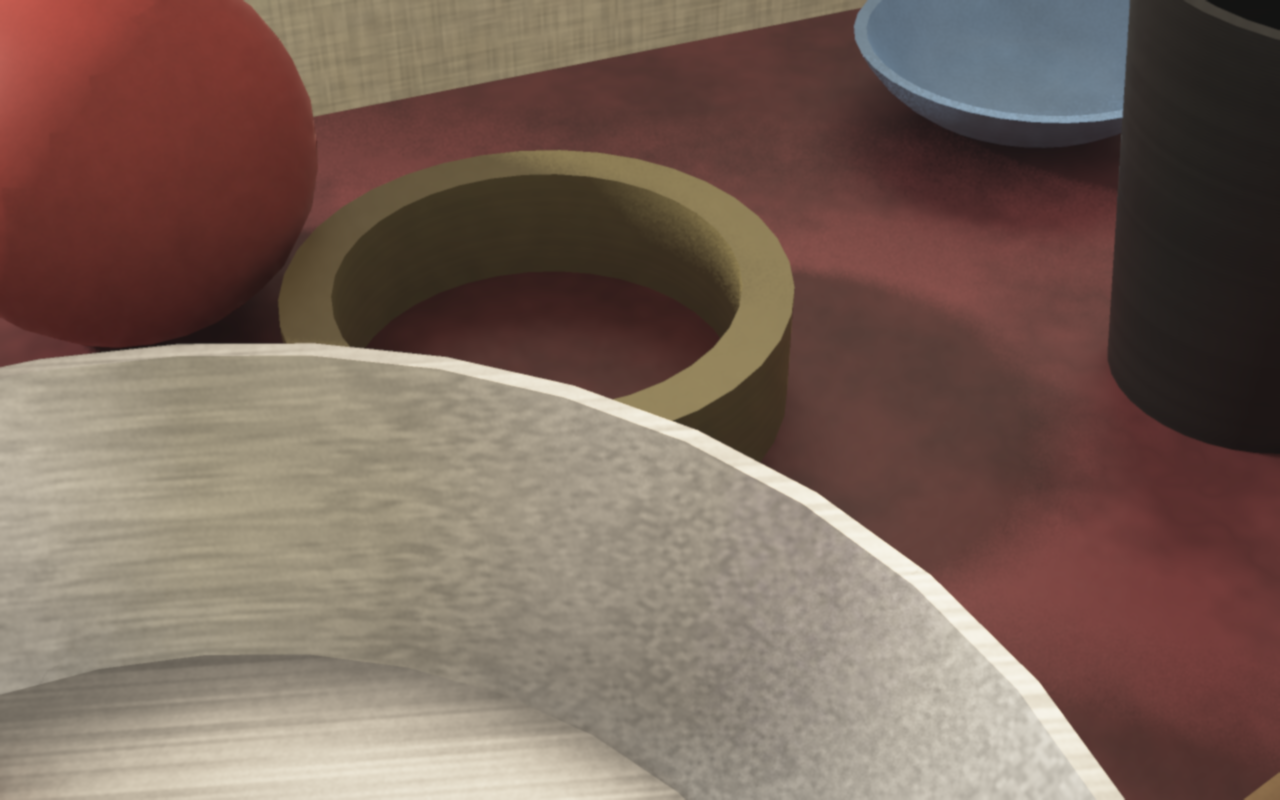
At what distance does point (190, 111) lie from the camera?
28.3 cm

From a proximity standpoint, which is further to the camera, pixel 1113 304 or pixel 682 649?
pixel 1113 304

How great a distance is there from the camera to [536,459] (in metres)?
0.241

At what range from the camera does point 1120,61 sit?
1.323ft

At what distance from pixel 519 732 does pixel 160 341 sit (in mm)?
120

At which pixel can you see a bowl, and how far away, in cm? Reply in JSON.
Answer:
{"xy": [1003, 65], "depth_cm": 40.8}

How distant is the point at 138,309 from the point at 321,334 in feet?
0.118

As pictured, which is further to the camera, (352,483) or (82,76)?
(82,76)

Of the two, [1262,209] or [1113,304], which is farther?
[1113,304]

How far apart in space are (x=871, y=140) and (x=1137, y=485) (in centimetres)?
12.8

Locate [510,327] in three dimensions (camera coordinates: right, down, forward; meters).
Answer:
(-0.026, -0.015, 0.329)

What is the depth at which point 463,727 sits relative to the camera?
0.243 m

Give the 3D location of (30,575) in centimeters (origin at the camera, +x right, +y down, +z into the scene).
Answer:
(-9.3, 2.7, 24.7)

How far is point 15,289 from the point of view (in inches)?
11.41

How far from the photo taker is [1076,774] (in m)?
0.185

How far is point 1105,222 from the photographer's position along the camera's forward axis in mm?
359

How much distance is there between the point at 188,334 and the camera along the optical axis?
31.6cm

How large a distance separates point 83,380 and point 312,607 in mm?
49
